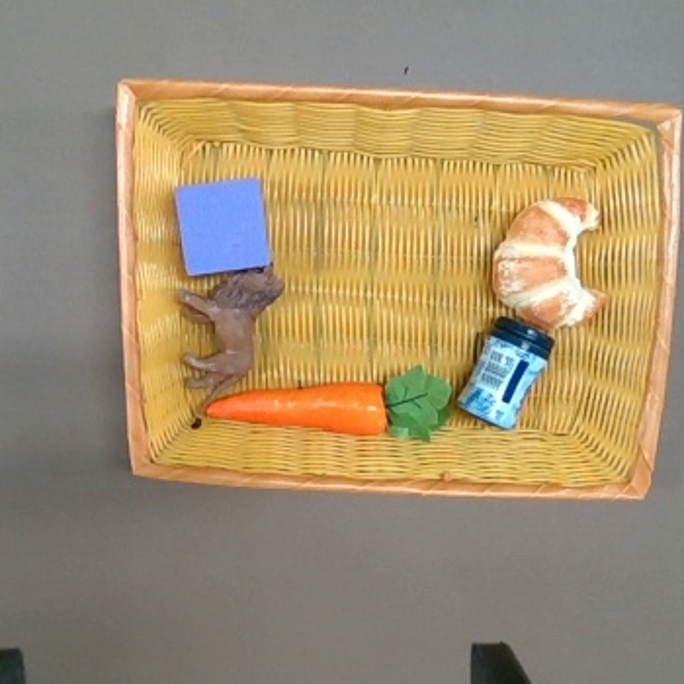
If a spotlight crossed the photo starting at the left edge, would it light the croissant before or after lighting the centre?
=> after
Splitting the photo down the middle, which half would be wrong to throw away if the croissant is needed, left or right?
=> right
